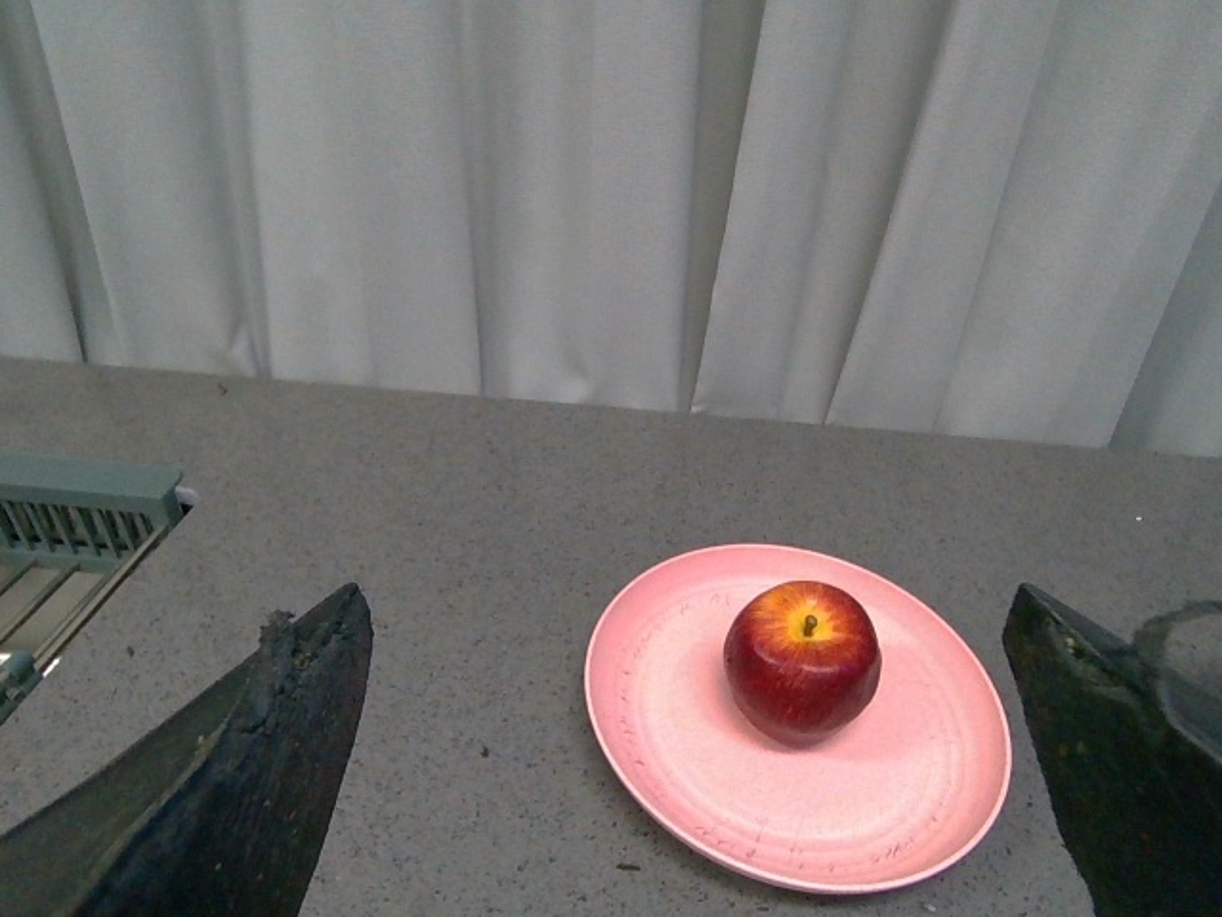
Query: width of the apple?
Result: Roughly 8.0 centimeters.
Query: Farther one, the apple or the grey-green slatted fixture?
Result: The grey-green slatted fixture.
Query: Guess how far the plate is from the lens.
Result: Roughly 38.2 centimeters.
